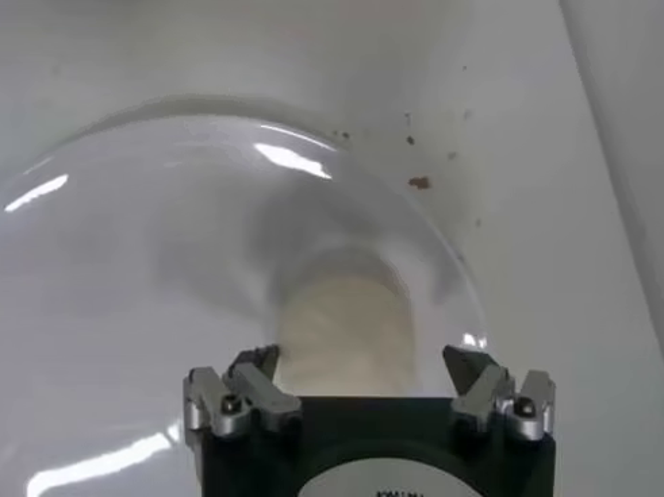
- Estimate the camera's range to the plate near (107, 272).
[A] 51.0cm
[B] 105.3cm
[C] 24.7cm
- C
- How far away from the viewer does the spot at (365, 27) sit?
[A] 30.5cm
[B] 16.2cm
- A
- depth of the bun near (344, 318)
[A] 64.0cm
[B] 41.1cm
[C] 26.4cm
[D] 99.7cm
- C
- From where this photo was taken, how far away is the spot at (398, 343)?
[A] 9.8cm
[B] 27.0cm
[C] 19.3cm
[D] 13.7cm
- B
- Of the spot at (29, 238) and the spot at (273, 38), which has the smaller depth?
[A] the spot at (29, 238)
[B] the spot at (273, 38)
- A
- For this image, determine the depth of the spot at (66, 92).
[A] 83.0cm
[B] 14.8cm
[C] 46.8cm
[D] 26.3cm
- D
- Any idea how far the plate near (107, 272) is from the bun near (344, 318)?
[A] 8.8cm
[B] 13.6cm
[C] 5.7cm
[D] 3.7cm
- B
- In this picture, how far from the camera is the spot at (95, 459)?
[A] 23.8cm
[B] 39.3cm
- A
